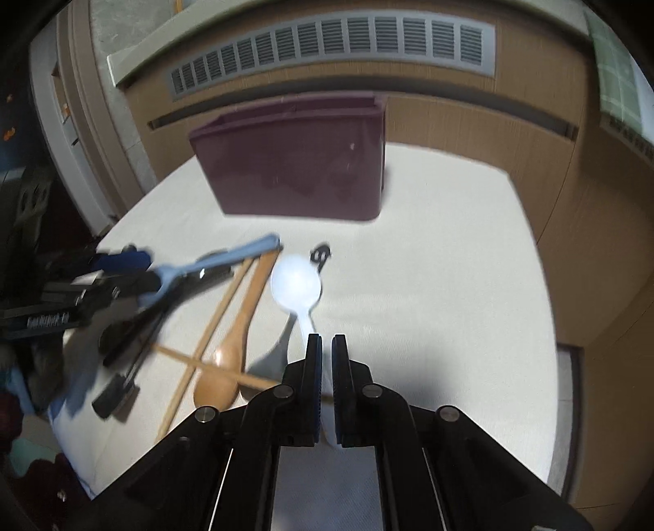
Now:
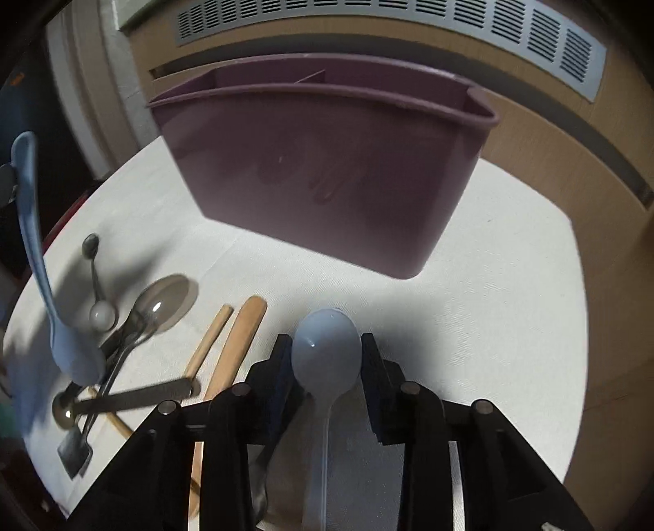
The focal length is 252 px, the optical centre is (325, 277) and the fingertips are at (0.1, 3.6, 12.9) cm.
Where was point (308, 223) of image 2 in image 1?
[297, 200]
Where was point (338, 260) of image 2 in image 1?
[320, 221]
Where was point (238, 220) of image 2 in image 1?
[251, 211]
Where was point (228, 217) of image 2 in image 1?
[244, 210]
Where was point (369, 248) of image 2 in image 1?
[337, 205]
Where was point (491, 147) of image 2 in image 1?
[426, 136]
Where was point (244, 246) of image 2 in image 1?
[256, 227]
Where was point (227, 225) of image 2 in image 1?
[244, 215]
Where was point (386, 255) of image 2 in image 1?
[349, 209]
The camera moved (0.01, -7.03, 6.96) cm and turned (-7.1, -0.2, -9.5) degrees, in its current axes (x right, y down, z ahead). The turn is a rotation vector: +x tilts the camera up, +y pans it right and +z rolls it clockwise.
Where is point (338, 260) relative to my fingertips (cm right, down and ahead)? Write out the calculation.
Same point in image 1: (320, 221)
Lens distortion: small
Without the rotation = (320, 221) rotated by (7.1, 0.2, 9.5) degrees = (333, 187)
Disparity in y = 187 - 260 = -73 px
Pixels from centre = 187 - 277 = -90 px
Depth = (focal length · move down - pixels from centre · move ahead) / disparity = (252 · (-7.03) - (-90) · 6.96) / (-73) = (-1771.56 - (-626.4)) / (-73) = -1145.16 / (-73) = 15.7 cm
Right of the camera = (x - centre x) · depth / focal length = (338 - 325) · 15.7 / 252 = 0.8 cm
Down from the camera = (y - centre y) · depth / focal length = (260 - 277) · 15.7 / 252 = -1.1 cm
From the fingertips = (right, down, depth) - fingertips = (0.8, -1.1, 15.7) - (0.1, 3.6, 12.9) = (0.7, -4.7, 2.8) cm
Would closing now pinch that exact spot? no
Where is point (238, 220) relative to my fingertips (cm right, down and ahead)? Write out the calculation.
Same point in image 1: (251, 211)
Lens distortion: too large to triangulate
Depth by eye ≈ 16.6 cm
Right of the camera ≈ -6.1 cm
Down from the camera ≈ -4.0 cm
From the fingertips = (right, down, depth) - fingertips = (-6.1, -4.0, 16.6) - (0.1, 3.6, 12.9) = (-6.2, -7.6, 3.7) cm
Would closing now pinch that exact spot? no
